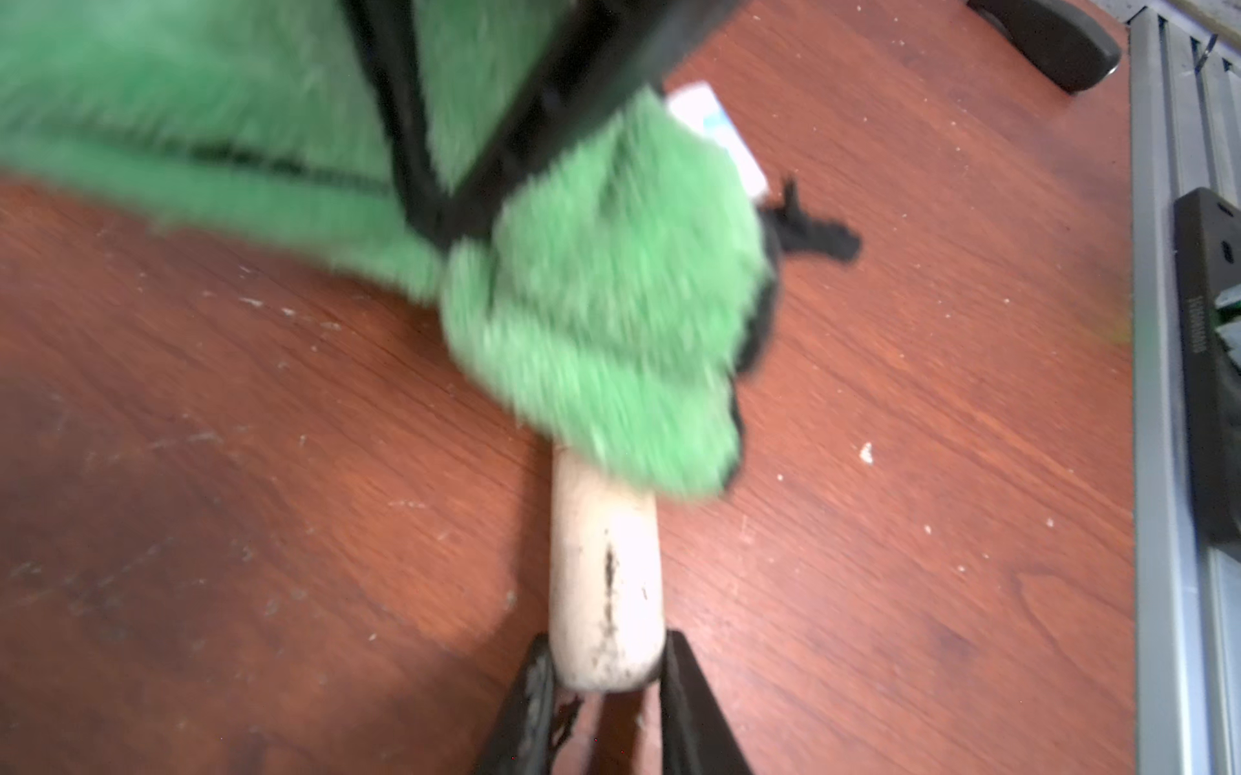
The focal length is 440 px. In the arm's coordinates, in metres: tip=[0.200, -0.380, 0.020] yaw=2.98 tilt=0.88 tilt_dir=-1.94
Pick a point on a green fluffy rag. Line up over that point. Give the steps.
Green fluffy rag: pixel (605, 302)
Going straight down, the gripper lands at: (611, 646)
Gap right in the image ≈ -0.011 m
Gap up in the image ≈ 0.054 m
Image right, in the arm's axes = (cos(yaw), sin(yaw)) = (cos(2.98), sin(2.98)) = (-0.987, 0.161)
Image up, in the arm's axes = (-sin(yaw), cos(yaw)) = (-0.161, -0.987)
Move = gap right × image right + gap up × image up = -0.011 × (-0.987, 0.161) + 0.054 × (-0.161, -0.987) = (0.002, -0.055) m
New position = tip + move = (0.200, -0.380) + (0.002, -0.055) = (0.202, -0.435) m
Distance to move = √(0.002² + (-0.055)²) = 0.055 m
Already lined up (within 0.02 m)? 0.055 ≥ 0.02, so no
